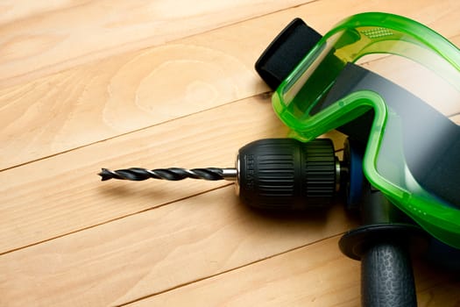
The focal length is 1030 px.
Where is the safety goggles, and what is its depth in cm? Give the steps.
Position in the image: (386, 110)
Edges: (332, 30), (458, 247)
Span in the image = √((458 - 332)² + (247 - 30)²) = 251 px
True span ≈ 14.7 cm
Depth = focal length · true span / span in the image = 1030 · 14.7 / 251 = 60.3 cm
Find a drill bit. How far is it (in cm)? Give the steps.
Position in the image: (168, 173)
Edges: (100, 174), (237, 173)
Span in the image = √((237 - 100)² + (174 - 173)²) = 137 px
True span ≈ 8.6 cm
Depth = focal length · true span / span in the image = 1030 · 8.6 / 137 = 64.7 cm
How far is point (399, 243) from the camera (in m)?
0.602
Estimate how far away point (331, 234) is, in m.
0.649
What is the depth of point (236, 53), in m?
0.686
